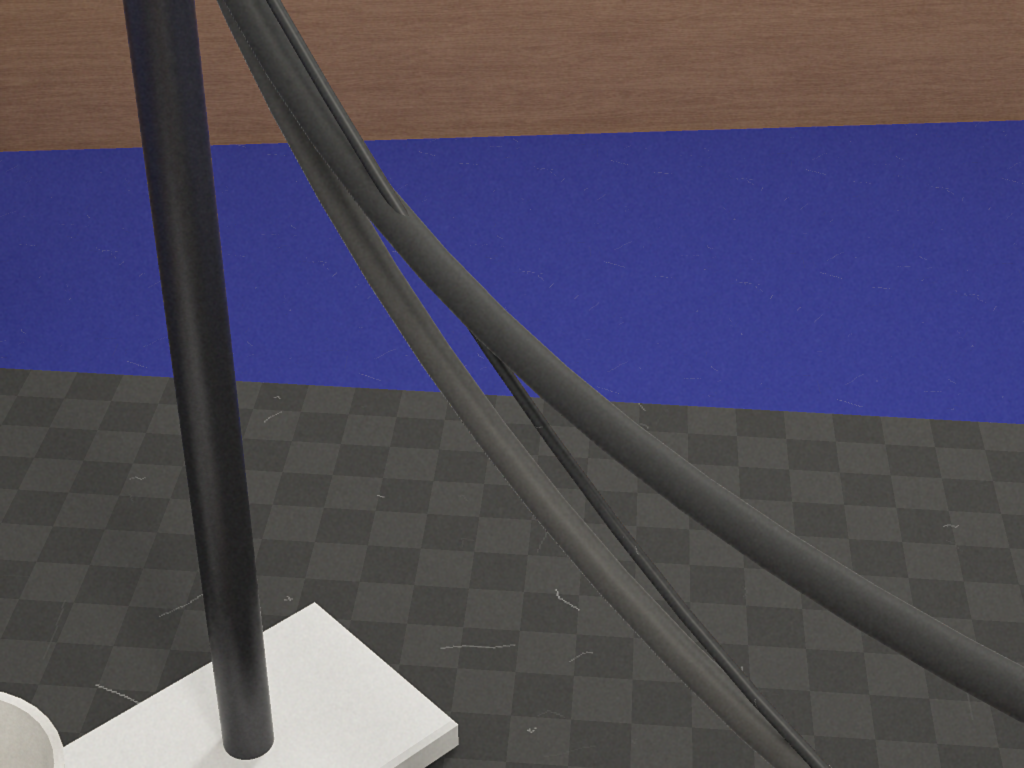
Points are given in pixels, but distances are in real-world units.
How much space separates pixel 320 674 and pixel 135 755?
0.076 m

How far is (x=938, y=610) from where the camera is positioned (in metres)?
0.686

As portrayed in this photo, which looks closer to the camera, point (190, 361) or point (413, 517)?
point (190, 361)

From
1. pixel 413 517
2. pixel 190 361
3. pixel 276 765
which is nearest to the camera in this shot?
pixel 190 361

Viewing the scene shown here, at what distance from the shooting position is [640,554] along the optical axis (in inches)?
14.59

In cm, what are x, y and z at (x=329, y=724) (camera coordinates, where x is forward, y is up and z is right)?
(61.1, -12.7, -6.8)

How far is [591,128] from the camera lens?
3.046 metres

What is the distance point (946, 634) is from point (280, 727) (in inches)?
13.98

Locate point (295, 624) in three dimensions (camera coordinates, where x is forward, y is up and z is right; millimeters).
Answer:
(654, -96, -86)

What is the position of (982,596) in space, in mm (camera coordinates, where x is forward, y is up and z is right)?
(693, -90, 199)

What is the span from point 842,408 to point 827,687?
1753 mm

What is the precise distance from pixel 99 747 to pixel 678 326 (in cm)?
198.6

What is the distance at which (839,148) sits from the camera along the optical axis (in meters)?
3.015

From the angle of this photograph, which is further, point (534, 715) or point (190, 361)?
point (534, 715)

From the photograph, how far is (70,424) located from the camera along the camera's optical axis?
78.3 cm

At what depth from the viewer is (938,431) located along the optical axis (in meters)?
0.786

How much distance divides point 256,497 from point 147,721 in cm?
15.0

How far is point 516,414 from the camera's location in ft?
2.603

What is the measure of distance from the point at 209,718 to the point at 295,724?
0.107 feet

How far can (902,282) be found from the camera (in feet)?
8.670

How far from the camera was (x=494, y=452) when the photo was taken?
393 mm

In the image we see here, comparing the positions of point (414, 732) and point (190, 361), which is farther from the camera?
point (414, 732)

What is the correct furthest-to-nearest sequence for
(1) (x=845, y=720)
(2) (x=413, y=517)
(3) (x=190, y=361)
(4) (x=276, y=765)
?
1. (2) (x=413, y=517)
2. (1) (x=845, y=720)
3. (4) (x=276, y=765)
4. (3) (x=190, y=361)
